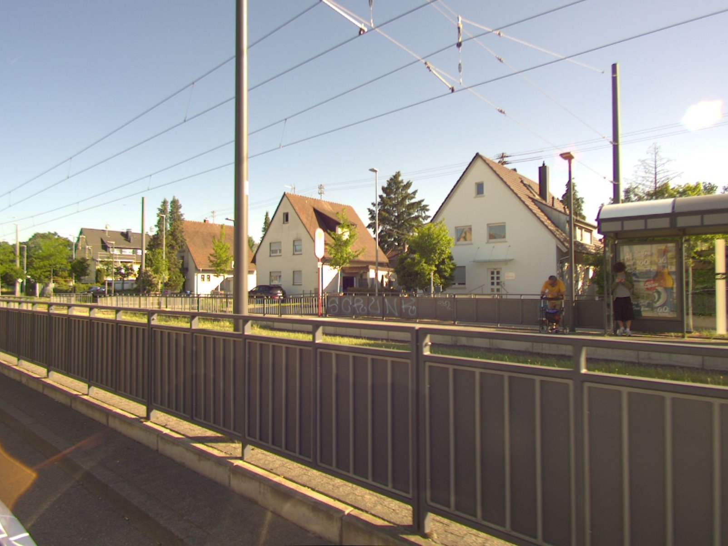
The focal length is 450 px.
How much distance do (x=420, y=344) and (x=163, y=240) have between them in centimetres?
4082

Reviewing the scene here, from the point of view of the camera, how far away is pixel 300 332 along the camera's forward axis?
45.9 ft

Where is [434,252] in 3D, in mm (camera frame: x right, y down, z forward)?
(3391, -985, 22256)

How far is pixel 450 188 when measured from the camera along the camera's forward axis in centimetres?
3052

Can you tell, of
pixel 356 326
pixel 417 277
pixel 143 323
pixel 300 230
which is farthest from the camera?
pixel 300 230

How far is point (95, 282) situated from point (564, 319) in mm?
71179

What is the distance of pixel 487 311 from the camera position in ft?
45.9

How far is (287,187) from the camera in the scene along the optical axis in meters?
42.4

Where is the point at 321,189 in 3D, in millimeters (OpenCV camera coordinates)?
(-4364, -8232, 45601)

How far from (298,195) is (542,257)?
23.6 m

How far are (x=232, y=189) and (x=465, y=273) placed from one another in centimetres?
2780

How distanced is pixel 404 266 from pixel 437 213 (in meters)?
14.5

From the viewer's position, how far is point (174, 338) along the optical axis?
12.2 m

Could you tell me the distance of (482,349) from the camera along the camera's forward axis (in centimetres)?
1017

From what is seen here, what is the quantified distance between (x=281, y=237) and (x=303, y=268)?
13.4 feet

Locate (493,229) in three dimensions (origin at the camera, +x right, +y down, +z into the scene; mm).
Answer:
(8513, -2815, 30408)

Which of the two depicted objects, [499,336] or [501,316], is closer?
[499,336]

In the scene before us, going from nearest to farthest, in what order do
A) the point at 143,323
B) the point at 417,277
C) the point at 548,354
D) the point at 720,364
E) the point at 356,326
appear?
the point at 720,364 → the point at 548,354 → the point at 356,326 → the point at 143,323 → the point at 417,277

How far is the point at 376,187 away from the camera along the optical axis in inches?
1123

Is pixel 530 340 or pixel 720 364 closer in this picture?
pixel 720 364

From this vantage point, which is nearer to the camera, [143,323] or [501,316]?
[501,316]

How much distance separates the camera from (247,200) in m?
3.46

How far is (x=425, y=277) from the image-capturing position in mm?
26446
